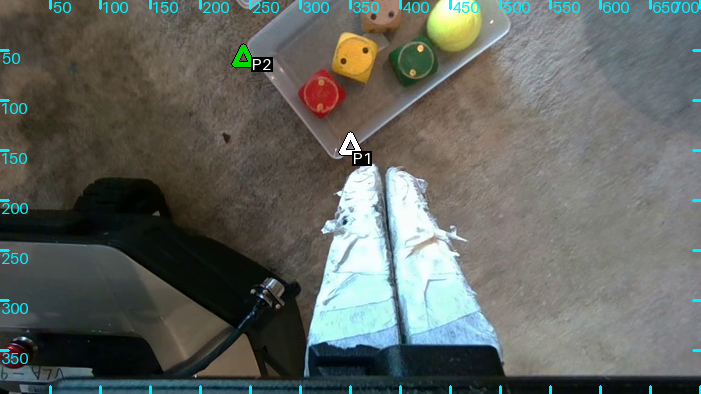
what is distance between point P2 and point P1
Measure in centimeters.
20.0 cm
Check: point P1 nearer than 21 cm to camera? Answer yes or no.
no
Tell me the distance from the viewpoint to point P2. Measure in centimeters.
49.6 cm
